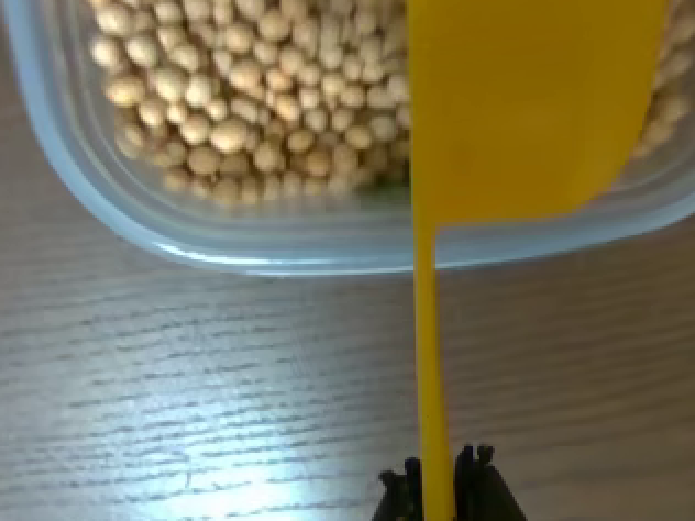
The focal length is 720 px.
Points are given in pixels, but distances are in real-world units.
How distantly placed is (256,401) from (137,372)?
1.50 inches

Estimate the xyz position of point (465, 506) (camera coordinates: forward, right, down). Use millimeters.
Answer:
(79, 13, 28)

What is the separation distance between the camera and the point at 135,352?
0.760 feet

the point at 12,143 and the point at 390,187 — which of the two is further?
the point at 12,143

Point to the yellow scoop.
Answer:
(524, 47)

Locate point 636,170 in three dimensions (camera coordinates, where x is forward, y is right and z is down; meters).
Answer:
(0.164, 0.069, -0.021)

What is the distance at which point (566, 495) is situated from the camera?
254mm

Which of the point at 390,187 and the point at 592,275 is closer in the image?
the point at 390,187

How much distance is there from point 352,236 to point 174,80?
0.163 ft

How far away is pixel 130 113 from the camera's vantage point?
0.515ft

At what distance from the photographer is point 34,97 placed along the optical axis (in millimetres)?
141

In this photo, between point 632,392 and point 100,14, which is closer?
point 100,14

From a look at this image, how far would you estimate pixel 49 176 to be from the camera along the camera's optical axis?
0.713ft

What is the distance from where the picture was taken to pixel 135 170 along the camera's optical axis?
155 mm

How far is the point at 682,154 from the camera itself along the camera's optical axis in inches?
6.22

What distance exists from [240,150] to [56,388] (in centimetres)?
11.5

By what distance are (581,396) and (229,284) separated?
127 millimetres

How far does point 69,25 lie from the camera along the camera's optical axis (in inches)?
5.74
